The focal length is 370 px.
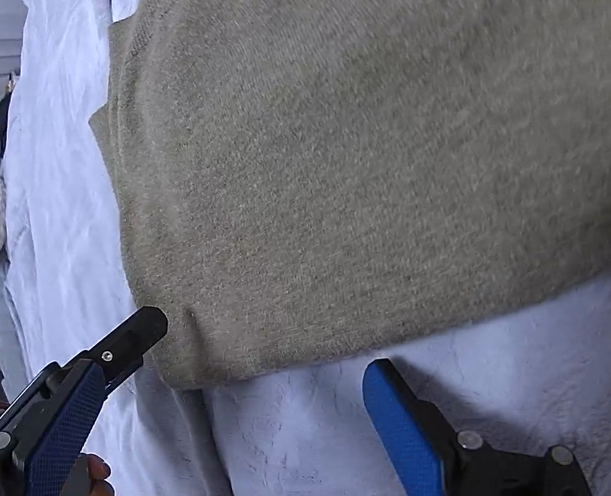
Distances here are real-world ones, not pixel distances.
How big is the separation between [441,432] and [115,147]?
268 millimetres

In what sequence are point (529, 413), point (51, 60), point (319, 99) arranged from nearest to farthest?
point (529, 413) < point (319, 99) < point (51, 60)

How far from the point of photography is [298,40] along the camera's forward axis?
11.8cm

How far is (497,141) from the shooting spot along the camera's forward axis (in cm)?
8.2

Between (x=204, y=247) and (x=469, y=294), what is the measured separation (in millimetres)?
129

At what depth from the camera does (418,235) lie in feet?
0.33

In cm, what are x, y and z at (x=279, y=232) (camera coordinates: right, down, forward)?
(-1.0, -0.6, 14.4)

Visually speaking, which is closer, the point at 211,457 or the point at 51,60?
the point at 211,457

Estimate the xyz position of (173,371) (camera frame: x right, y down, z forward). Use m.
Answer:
(-0.080, 0.077, 0.210)

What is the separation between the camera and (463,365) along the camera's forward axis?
9.5 cm

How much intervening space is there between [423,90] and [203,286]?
13.9cm

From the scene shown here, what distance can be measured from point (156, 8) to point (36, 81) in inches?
22.09

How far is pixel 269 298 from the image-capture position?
0.15m

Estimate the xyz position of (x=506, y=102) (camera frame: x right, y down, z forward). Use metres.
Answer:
(0.053, -0.036, 0.078)

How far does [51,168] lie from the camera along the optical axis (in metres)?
0.41

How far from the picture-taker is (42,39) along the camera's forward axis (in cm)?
53.3

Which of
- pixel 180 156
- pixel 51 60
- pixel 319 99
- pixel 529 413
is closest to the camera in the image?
pixel 529 413

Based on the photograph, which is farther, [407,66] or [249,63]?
[249,63]

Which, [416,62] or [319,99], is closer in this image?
[416,62]

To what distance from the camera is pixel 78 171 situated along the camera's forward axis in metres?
0.36

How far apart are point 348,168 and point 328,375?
0.08m

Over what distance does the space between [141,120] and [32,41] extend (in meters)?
0.81

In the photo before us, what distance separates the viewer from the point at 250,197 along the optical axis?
0.503 feet
